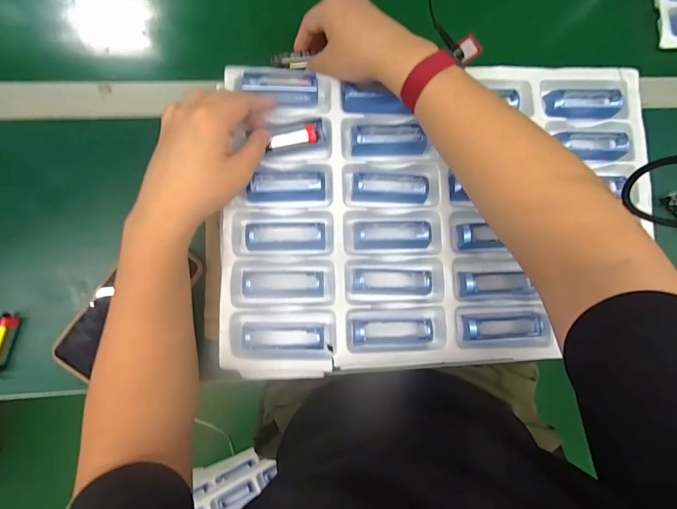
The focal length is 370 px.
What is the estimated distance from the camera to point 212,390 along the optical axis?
1113 millimetres

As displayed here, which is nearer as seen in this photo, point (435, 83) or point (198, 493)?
point (435, 83)

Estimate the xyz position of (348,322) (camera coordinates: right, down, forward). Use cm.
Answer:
(1.0, 6.8, 37.4)

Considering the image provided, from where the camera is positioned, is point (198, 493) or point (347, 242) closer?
point (347, 242)

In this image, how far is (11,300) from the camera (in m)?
0.39

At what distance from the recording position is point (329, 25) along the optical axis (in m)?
0.35

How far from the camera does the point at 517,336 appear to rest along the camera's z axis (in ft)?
1.25

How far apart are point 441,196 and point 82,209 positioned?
0.42 m

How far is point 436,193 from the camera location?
15.24 inches

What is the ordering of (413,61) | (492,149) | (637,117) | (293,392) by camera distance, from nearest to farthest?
(492,149), (413,61), (637,117), (293,392)

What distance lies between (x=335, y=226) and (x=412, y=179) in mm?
93

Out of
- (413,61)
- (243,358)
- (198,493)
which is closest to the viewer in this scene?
(413,61)

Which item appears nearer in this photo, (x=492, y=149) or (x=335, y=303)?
(x=492, y=149)

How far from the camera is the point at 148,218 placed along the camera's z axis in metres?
0.30

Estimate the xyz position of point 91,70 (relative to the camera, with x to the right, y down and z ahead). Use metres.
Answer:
(-0.686, -0.510, 1.026)

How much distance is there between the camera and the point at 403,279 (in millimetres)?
395

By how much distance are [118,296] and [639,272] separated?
394mm

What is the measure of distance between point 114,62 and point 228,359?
109.9cm

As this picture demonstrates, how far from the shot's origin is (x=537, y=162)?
273 mm

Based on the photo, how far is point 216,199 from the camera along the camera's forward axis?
0.32 meters

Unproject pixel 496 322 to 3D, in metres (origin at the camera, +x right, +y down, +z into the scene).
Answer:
(0.168, 0.073, 0.391)

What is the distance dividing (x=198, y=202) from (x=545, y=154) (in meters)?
0.28

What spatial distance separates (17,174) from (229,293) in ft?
0.97
